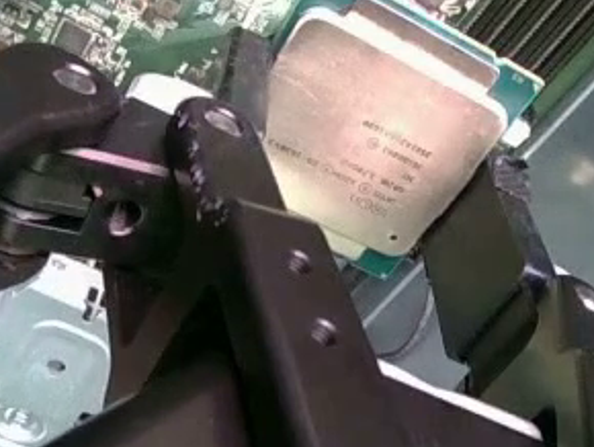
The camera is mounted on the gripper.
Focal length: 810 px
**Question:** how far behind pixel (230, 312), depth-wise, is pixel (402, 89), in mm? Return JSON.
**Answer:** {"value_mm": 55}

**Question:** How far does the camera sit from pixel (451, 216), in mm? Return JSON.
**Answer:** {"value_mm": 152}

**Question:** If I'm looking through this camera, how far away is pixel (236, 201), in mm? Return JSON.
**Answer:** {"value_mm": 93}

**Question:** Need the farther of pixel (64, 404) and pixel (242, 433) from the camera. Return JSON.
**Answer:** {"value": "pixel (64, 404)"}

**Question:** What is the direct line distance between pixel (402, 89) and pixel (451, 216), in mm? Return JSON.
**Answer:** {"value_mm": 28}

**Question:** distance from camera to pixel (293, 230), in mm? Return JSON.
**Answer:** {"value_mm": 92}

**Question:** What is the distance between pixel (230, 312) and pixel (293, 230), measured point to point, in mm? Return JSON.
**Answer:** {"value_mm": 13}

